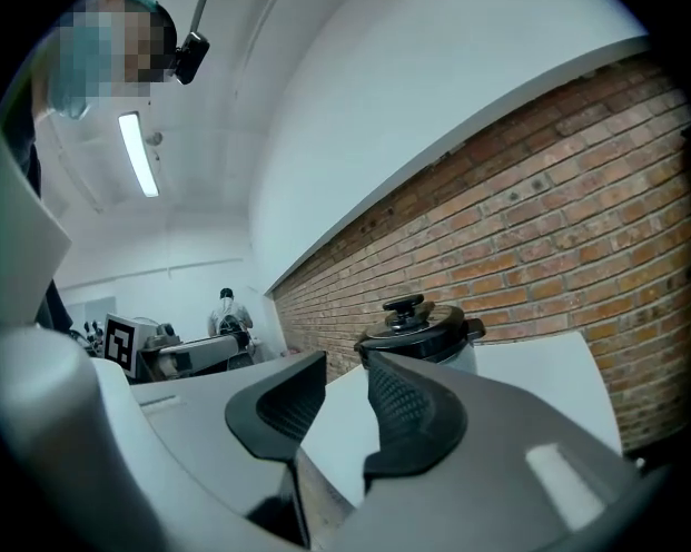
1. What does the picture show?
A wide-angle view past a gripper's open dark jaws shows a lidded pot on a white surface beside a brick wall.
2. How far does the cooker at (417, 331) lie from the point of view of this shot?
~285 mm.
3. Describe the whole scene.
A grey gripper with dark, textured fingertips points toward a pot with a black-rimmed lid on a white surface, next to a brick wall. Behind it, a person stands near some equipment in a white room with a bright ceiling light, and a square black-and-white marker is visible on the left. Another person with a blurred face is partly in view at the upper left.
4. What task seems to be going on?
Reaching toward a lidded pot with a gripper.
